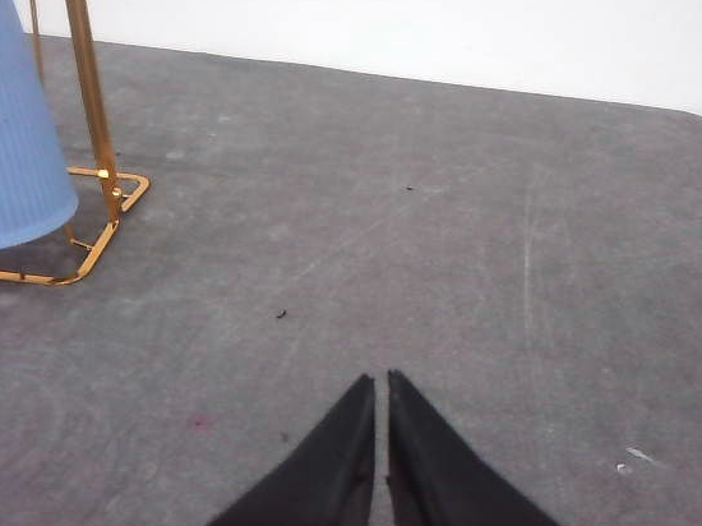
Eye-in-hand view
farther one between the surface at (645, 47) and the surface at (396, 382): the surface at (645, 47)
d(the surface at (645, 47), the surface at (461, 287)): 18.6 inches
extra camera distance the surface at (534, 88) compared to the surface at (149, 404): 16.4 inches
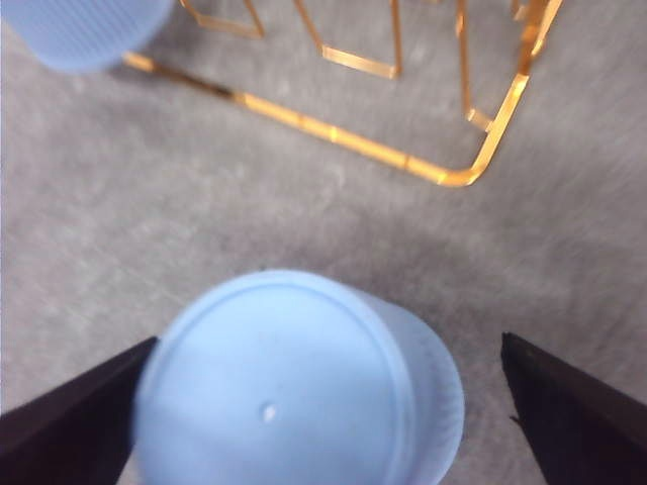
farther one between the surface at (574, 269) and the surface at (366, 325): the surface at (574, 269)
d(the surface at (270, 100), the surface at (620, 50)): 6.7 inches
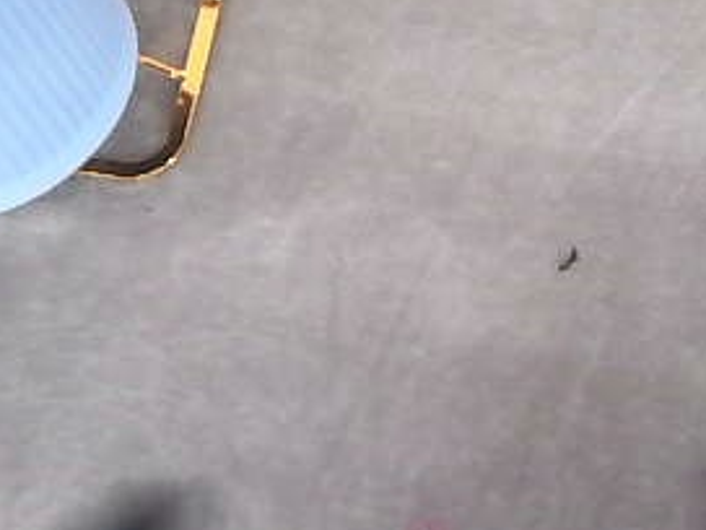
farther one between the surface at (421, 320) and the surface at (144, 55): the surface at (144, 55)
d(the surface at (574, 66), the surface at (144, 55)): 4.9 inches
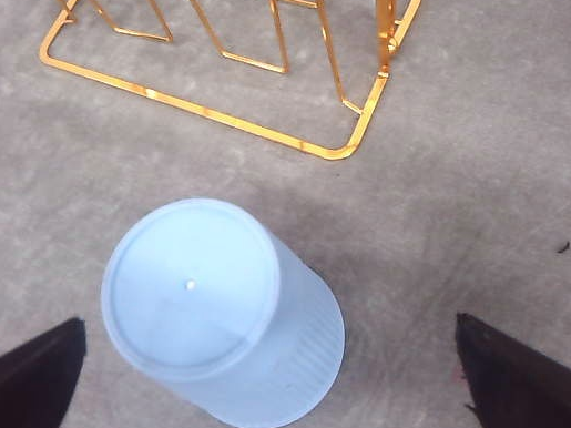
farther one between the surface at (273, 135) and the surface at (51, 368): the surface at (273, 135)
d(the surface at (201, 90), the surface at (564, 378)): 10.4 inches
